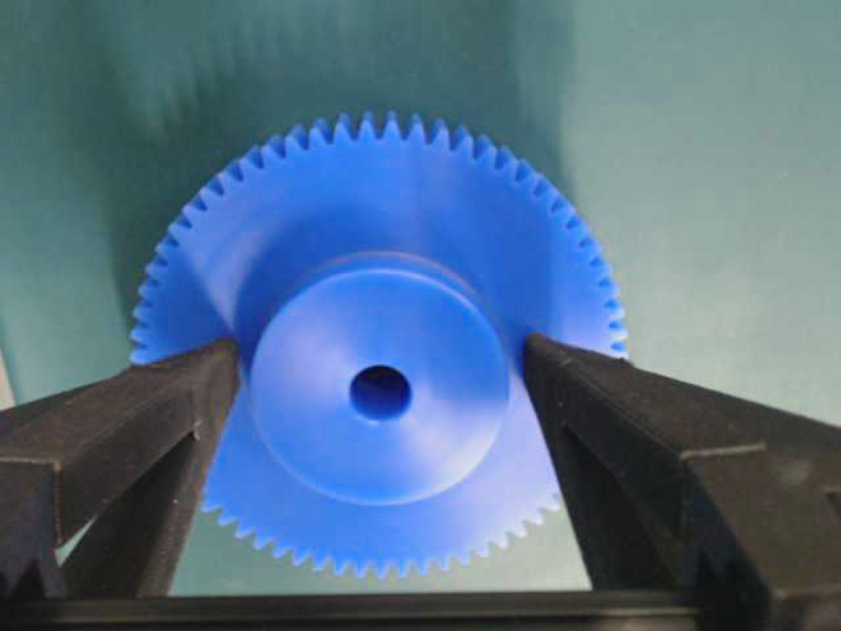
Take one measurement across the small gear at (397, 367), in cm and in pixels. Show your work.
Actual size ≈ 9.6 cm
Edges: (284, 137), (487, 551)
Size in pixels = √((487 − 284)² + (551 − 137)²) = 461 px
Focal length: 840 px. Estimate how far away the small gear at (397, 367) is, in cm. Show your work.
Distance from the camera = focal length × actual size ÷ size in pixels = 840 × 9.6 ÷ 461 = 17.5 cm
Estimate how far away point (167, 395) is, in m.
0.13
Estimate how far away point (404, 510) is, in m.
0.18
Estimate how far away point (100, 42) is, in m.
0.17
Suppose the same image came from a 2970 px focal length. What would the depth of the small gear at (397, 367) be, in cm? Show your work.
Distance from the camera = focal length × actual size ÷ size in pixels = 2970 × 9.6 ÷ 461 = 61.8 cm
